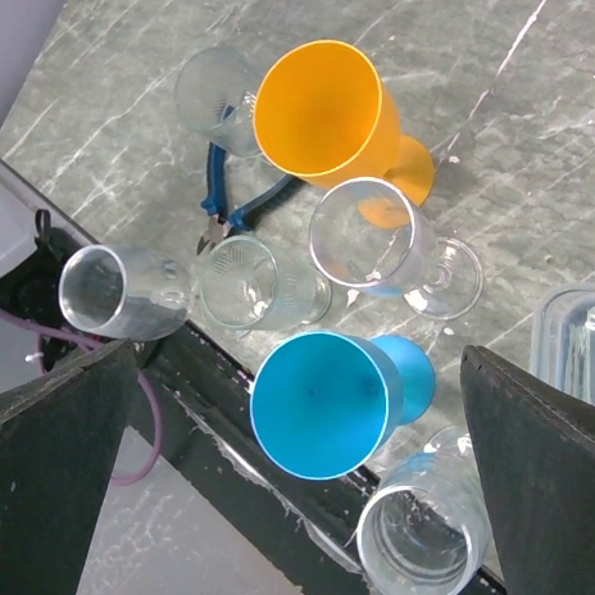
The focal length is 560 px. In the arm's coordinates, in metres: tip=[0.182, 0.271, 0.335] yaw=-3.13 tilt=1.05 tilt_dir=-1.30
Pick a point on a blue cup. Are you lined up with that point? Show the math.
Blue cup: pixel (341, 386)
Where the gripper would land if it went straight down: (480, 354)
Offset right in the image ≈ -0.086 m
Offset up in the image ≈ -0.023 m
Image right, in the arm's axes = (cos(yaw), sin(yaw)) = (cos(-3.13), sin(-3.13)) = (-1.000, -0.012)
Image up, in the arm's axes = (-sin(yaw), cos(yaw)) = (0.012, -1.000)
Move = offset right × image right + offset up × image up = -0.086 × (-1.000, -0.012) + (-0.023) × (0.012, -1.000) = (0.086, 0.024) m
New position = tip + move = (0.182, 0.271) + (0.086, 0.024) = (0.268, 0.295) m
Length of the move = √(0.086² + 0.024²) = 0.089 m
Lined up (within 0.02 m)? 0.089 ≥ 0.02, so no
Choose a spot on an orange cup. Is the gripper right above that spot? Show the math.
Orange cup: pixel (327, 126)
Where the gripper would land if it went straight down: (480, 354)
Offset right in the image ≈ -0.084 m
Offset up in the image ≈ 0.162 m
Image right, in the arm's axes = (cos(yaw), sin(yaw)) = (cos(-3.13), sin(-3.13)) = (-1.000, -0.012)
Image up, in the arm's axes = (-sin(yaw), cos(yaw)) = (0.012, -1.000)
Move = offset right × image right + offset up × image up = -0.084 × (-1.000, -0.012) + 0.162 × (0.012, -1.000) = (0.086, -0.161) m
New position = tip + move = (0.182, 0.271) + (0.086, -0.161) = (0.268, 0.110) m
Length of the move = √(0.086² + (-0.161)²) = 0.183 m
Lined up (within 0.02 m)? 0.183 ≥ 0.02, so no
